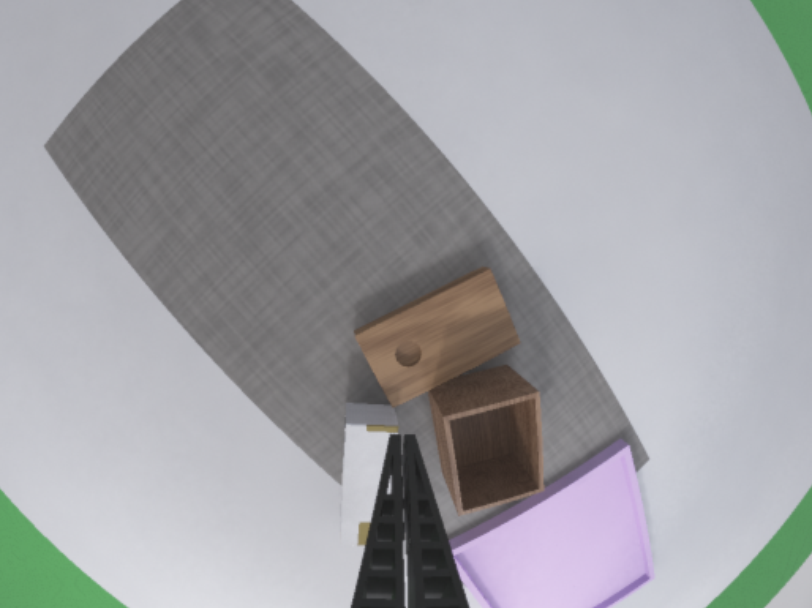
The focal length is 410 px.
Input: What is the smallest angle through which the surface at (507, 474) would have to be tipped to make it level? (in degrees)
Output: 90
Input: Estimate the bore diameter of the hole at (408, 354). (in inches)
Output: 0.7
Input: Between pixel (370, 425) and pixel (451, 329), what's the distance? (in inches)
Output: 3.3
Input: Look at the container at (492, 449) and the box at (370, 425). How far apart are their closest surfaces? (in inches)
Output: 1.0
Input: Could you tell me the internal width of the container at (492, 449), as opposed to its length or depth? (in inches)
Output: 2.2
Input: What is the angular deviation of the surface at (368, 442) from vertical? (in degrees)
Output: 90
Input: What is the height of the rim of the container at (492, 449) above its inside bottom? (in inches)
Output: 2.2
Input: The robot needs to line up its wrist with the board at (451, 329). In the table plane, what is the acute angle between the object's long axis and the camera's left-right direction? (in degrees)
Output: 26
